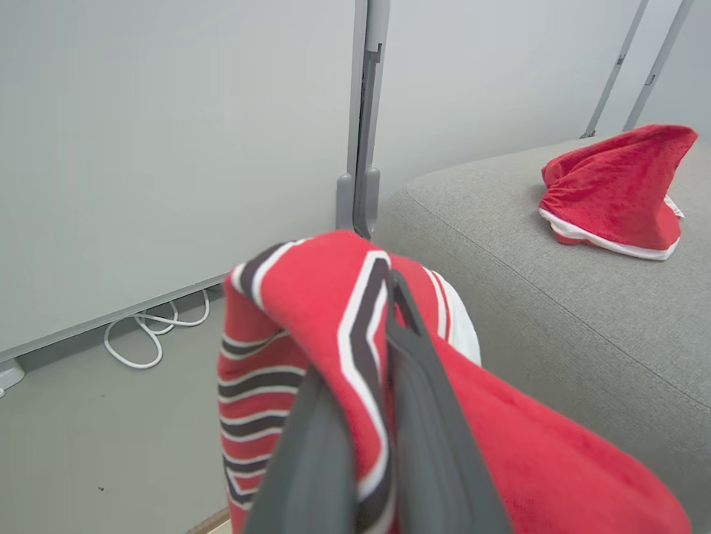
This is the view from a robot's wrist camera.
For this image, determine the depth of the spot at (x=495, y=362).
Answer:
442 mm
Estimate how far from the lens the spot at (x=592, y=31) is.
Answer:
1024 mm
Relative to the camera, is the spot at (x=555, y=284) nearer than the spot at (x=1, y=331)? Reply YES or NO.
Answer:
YES
